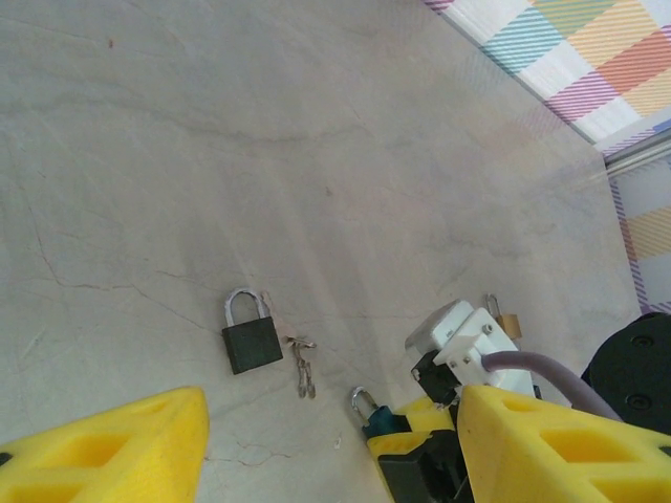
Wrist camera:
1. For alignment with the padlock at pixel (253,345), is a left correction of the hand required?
Yes
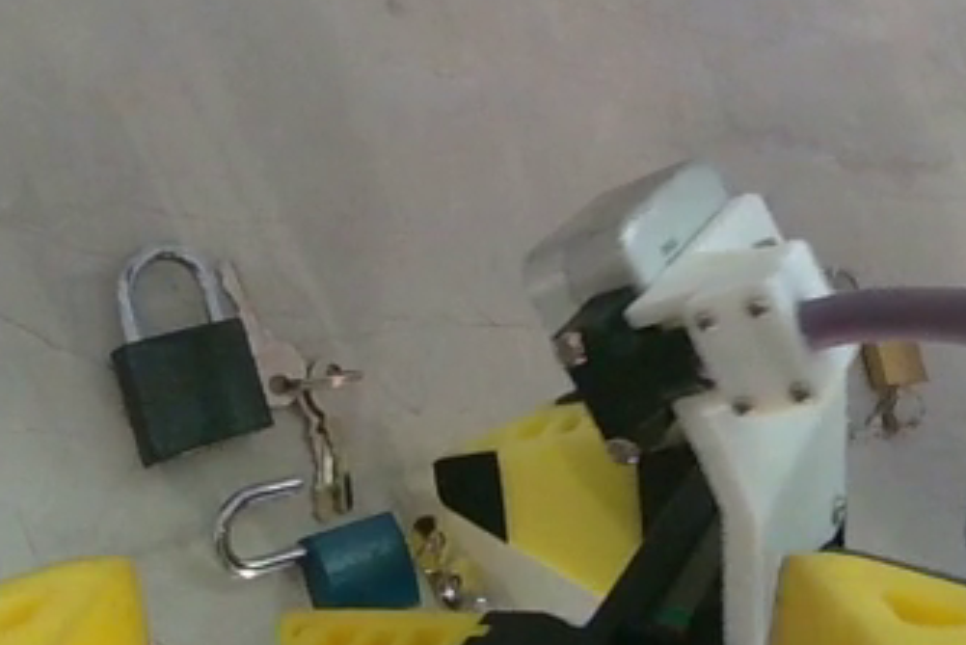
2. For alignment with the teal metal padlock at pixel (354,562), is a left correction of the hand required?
Yes
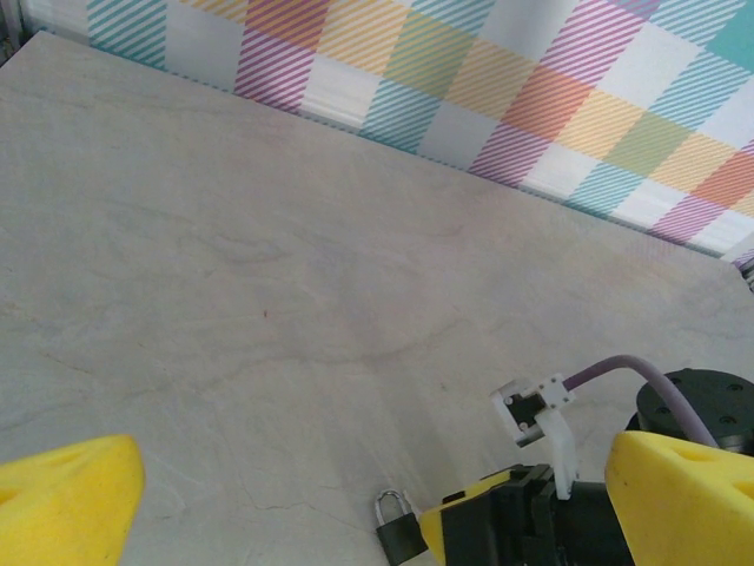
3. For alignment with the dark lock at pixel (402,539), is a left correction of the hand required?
No
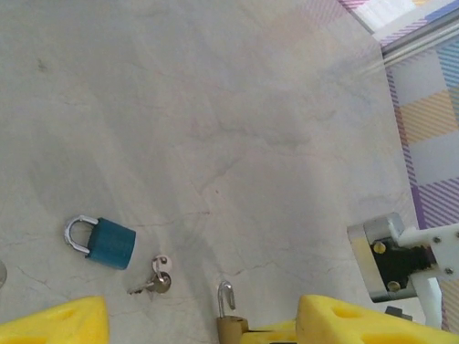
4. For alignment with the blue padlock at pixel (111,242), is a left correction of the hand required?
Yes
